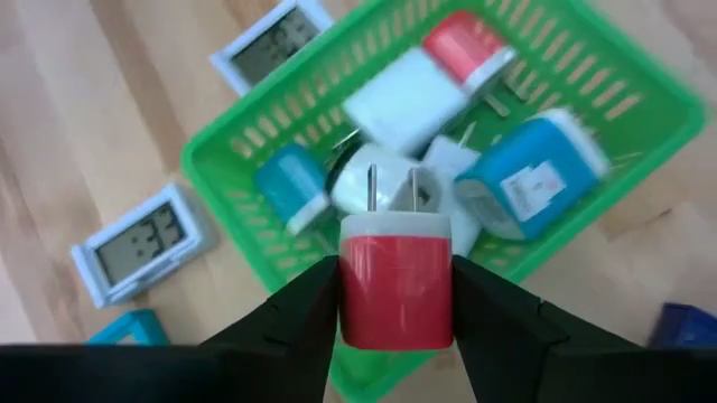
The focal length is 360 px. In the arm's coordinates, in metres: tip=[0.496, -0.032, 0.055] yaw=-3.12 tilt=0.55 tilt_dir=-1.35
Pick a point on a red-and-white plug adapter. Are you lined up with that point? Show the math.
Red-and-white plug adapter: at (394, 278)
Where the gripper would land: (395, 268)
Gap right in the picture ≈ 0.000 m
Gap up in the picture ≈ -0.002 m
Picture right, in the arm's axes = (cos(yaw), sin(yaw)) = (cos(-3.12), sin(-3.12)) = (-1.000, -0.022)
Picture up, in the arm's axes = (-sin(yaw), cos(yaw)) = (0.022, -1.000)
Move = gap right × picture right + gap up × picture up = 0.000 × (-1.000, -0.022) + (-0.002) × (0.022, -1.000) = (0.000, 0.002) m
Target = tip + move = (0.496, -0.032) + (0.000, 0.002) = (0.496, -0.030) m
Distance to move = √(0.000² + 0.002²) = 0.002 m
Lined up (within 0.02 m)? 0.002 < 0.02, so yes
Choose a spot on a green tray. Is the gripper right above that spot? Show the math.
Green tray: at (230, 141)
Where the gripper would land: (395, 268)
Gap right in the picture ≈ -0.063 m
Gap up in the picture ≈ 0.049 m
Picture right, in the arm's axes = (cos(yaw), sin(yaw)) = (cos(-3.12), sin(-3.12)) = (-1.000, -0.022)
Picture up, in the arm's axes = (-sin(yaw), cos(yaw)) = (0.022, -1.000)
Move = gap right × picture right + gap up × picture up = -0.063 × (-1.000, -0.022) + 0.049 × (0.022, -1.000) = (0.064, -0.048) m
Target = tip + move = (0.496, -0.032) + (0.064, -0.048) = (0.560, -0.080) m
Distance to move = √(0.064² + (-0.048)²) = 0.080 m
Lined up (within 0.02 m)? 0.080 ≥ 0.02, so no
